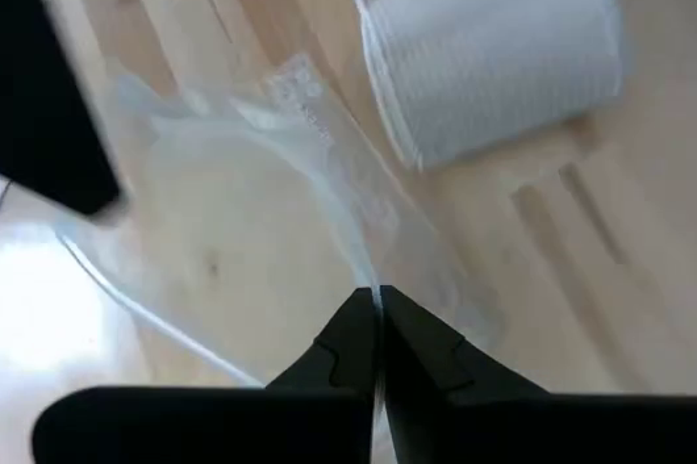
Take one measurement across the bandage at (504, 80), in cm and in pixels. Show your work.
True span ≈ 9.1 cm
Edge pixels: (370, 80), (621, 80)
Span in pixels = 621 - 370 = 251 px
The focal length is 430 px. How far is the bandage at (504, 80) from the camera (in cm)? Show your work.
Depth = focal length · true span / span in pixels = 430 · 9.1 / 251 = 15.6 cm
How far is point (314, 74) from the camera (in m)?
0.22
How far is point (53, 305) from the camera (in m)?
0.28
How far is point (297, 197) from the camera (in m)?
0.22
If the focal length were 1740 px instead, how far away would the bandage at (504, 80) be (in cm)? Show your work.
Depth = focal length · true span / span in pixels = 1740 · 9.1 / 251 = 63.1 cm
